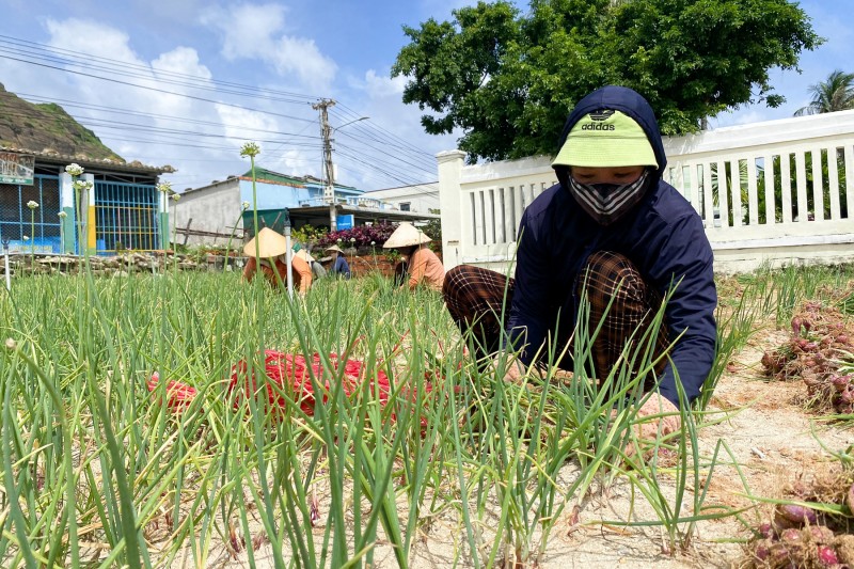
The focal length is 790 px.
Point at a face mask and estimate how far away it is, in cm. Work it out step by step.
Position in the image: (607, 198)
Opposite edges: (575, 200), (643, 195)
Span in the image = √((643 − 575)² + (200 − 195)²) = 68 px
True span ≈ 16.4 cm
Depth = focal length × true span ÷ span in the image = 790 × 16.4 ÷ 68 = 190.5 cm
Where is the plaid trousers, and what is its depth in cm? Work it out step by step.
Position in the image: (591, 283)
Opposite edges: (444, 298), (655, 311)
Span in the image = √((655 − 444)² + (311 − 298)²) = 211 px
True span ≈ 52.4 cm
Depth = focal length × true span ÷ span in the image = 790 × 52.4 ÷ 211 = 196.2 cm
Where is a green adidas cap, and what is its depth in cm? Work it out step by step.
Position in the image: (606, 142)
Opposite edges: (564, 143), (648, 141)
Span in the image = √((648 − 564)² + (143 − 141)²) = 84 px
True span ≈ 19.7 cm
Depth = focal length × true span ÷ span in the image = 790 × 19.7 ÷ 84 = 185.3 cm
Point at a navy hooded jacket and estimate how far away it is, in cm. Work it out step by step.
Position in the image: (632, 237)
Opposite edges: (562, 135), (693, 397)
Span in the image = √((693 − 562)² + (397 − 135)²) = 293 px
True span ≈ 73.4 cm
Depth = focal length × true span ÷ span in the image = 790 × 73.4 ÷ 293 = 197.9 cm
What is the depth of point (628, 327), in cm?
192.2
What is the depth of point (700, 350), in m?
1.75
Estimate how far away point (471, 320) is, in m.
2.27
